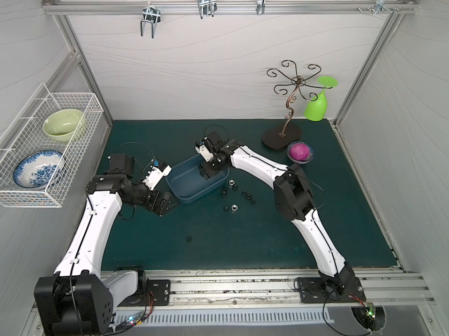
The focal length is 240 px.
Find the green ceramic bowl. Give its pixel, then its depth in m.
(60, 126), 0.732 m
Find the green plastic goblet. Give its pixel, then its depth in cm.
(315, 110), 96.7 cm
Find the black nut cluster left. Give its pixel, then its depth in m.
(224, 193), 0.964 m
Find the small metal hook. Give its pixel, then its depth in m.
(260, 7), 0.790 m
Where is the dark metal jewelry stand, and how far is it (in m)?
(276, 141), 1.136 m
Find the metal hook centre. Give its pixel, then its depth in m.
(207, 7), 0.767 m
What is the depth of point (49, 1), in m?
0.777
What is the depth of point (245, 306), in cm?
72.6
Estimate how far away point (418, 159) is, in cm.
78.8
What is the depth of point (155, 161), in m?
0.699
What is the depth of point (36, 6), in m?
0.762
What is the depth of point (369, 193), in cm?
103.2
